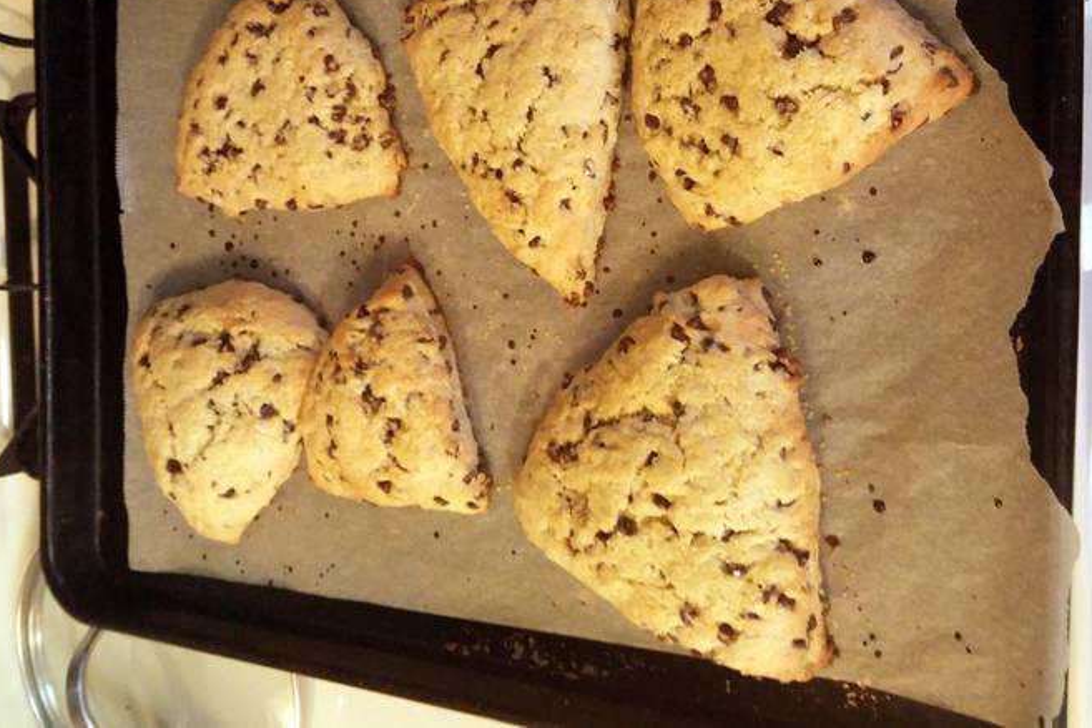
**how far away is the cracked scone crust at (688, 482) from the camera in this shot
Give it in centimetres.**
57.6 cm

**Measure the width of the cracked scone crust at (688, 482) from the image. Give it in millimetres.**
106 mm

